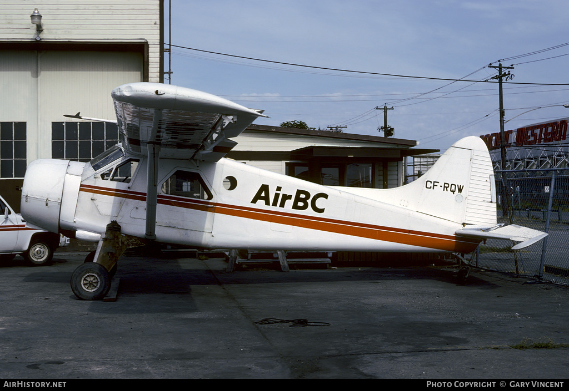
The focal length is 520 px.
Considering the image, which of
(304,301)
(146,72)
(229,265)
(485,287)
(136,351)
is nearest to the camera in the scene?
(136,351)

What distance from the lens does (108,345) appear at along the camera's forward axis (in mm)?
5652

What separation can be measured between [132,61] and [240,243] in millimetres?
10586

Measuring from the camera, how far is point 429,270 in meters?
12.8

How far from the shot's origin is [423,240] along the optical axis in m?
9.95

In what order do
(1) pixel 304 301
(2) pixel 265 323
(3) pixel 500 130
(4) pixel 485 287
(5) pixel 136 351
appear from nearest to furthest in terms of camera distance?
(5) pixel 136 351 < (2) pixel 265 323 < (1) pixel 304 301 < (4) pixel 485 287 < (3) pixel 500 130

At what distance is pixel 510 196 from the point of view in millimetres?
12547

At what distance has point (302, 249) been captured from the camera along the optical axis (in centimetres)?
955

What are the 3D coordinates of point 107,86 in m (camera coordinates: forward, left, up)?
(17.16, 5.83, 3.61)

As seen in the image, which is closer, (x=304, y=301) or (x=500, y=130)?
(x=304, y=301)

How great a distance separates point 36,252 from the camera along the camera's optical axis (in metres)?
13.1

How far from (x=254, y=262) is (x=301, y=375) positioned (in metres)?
8.09

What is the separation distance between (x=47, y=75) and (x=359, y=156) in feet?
34.5

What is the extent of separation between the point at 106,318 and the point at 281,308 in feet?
8.41

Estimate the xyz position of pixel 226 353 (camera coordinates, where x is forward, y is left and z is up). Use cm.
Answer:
(543, 61, -165)

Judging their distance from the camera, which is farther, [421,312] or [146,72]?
[146,72]

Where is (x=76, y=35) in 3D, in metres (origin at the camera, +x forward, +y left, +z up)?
(16.84, 6.71, 5.19)

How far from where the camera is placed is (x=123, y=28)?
1709cm

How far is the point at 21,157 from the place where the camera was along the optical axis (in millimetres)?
16922

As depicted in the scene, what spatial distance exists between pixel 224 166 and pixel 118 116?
2.51 m

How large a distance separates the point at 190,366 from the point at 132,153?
4.91 metres

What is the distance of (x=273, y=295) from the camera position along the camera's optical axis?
918 centimetres

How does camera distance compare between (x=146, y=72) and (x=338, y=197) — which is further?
(x=146, y=72)
